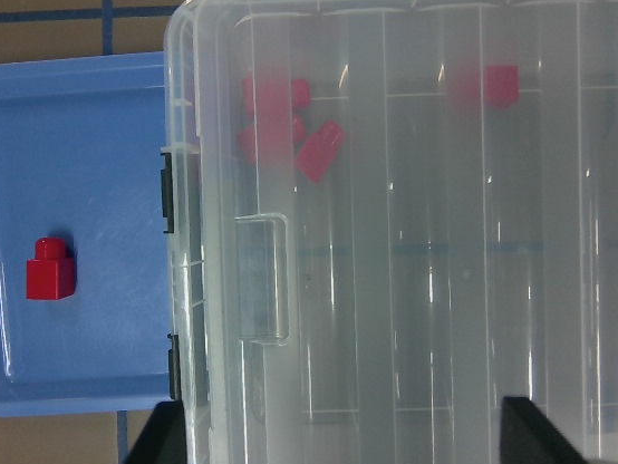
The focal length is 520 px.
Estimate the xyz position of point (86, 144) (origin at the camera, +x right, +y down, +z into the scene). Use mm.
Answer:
(-217, -86, 499)

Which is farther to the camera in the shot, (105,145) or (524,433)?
(105,145)

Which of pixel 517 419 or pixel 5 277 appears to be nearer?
pixel 517 419

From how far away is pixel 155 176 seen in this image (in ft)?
1.637

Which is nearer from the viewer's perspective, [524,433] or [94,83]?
[524,433]

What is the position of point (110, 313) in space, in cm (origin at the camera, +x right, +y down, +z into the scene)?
(-19.6, 8.1, 50.9)

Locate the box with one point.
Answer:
(191, 100)

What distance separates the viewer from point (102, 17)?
490 mm

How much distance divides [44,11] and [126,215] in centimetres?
21.3

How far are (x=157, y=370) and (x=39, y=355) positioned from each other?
12.0 cm

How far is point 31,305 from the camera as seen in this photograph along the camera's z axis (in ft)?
1.674

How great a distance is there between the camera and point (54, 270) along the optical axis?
48.4 centimetres

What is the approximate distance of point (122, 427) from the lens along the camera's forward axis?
1.685ft

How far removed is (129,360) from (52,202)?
17.4 centimetres

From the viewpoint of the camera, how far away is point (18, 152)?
19.71 inches

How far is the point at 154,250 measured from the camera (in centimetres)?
50.4

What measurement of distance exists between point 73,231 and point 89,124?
106 mm

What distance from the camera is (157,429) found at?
0.128 metres
